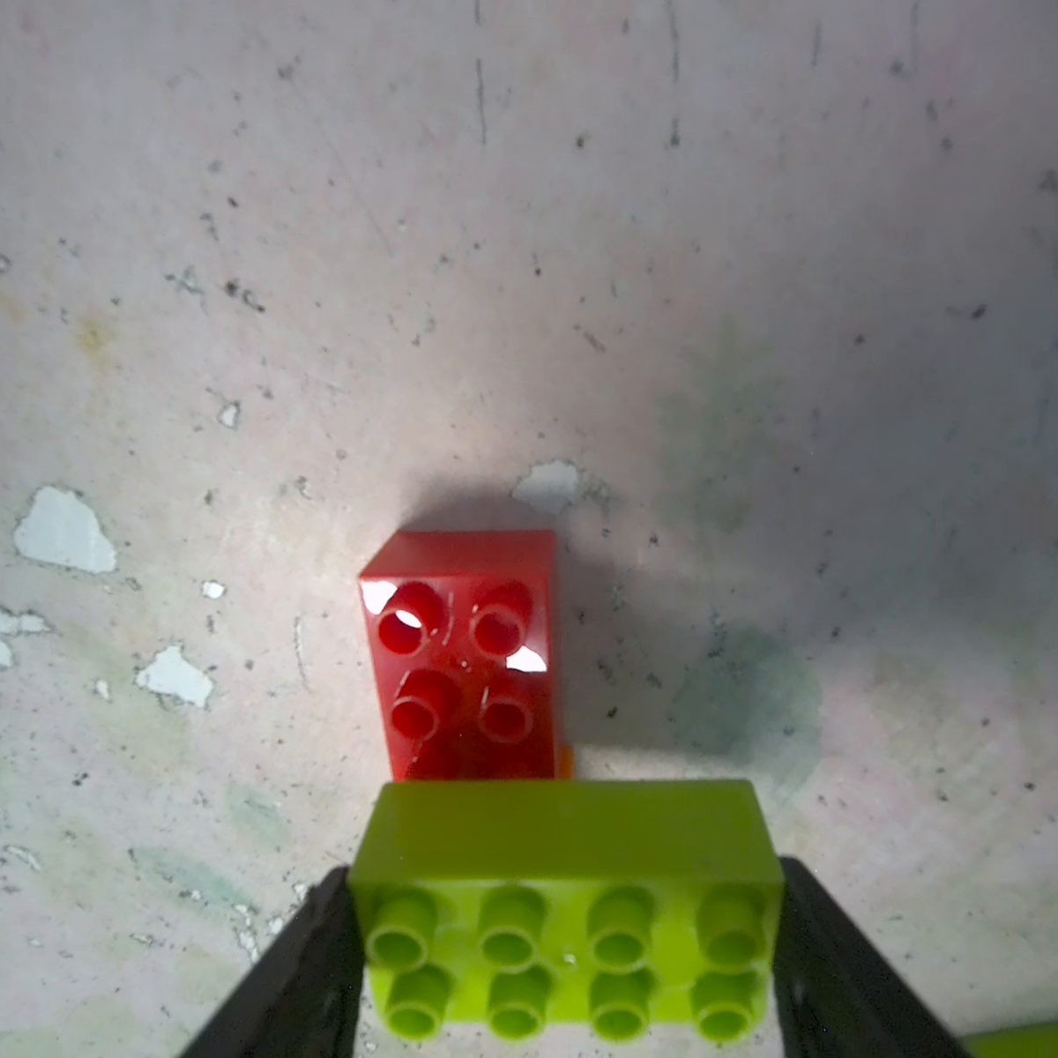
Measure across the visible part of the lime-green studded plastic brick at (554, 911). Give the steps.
True span ≈ 5.7 cm
Endpoints: (358, 911), (778, 911)
Span in pixels = 778 − 358 = 420 px
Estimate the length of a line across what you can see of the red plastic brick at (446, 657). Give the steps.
True span ≈ 3.0 cm
Endpoints: (373, 662), (553, 650)
Span in pixels = √((553 − 373)² + (662 − 650)²) = 180 px
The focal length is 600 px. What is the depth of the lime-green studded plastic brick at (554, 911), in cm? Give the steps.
Distance from the camera = focal length × true span ÷ span in pixels = 600 × 5.7 ÷ 420 = 8.1 cm
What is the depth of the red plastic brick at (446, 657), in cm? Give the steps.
Distance from the camera = focal length × true span ÷ span in pixels = 600 × 3.0 ÷ 180 = 10.0 cm
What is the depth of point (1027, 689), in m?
0.119
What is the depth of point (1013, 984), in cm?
14.8
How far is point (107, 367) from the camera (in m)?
0.111
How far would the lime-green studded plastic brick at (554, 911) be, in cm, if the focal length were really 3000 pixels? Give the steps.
Distance from the camera = focal length × true span ÷ span in pixels = 3000 × 5.7 ÷ 420 = 40.7 cm
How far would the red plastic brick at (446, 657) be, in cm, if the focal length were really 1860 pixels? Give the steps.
Distance from the camera = focal length × true span ÷ span in pixels = 1860 × 3.0 ÷ 180 = 31.0 cm
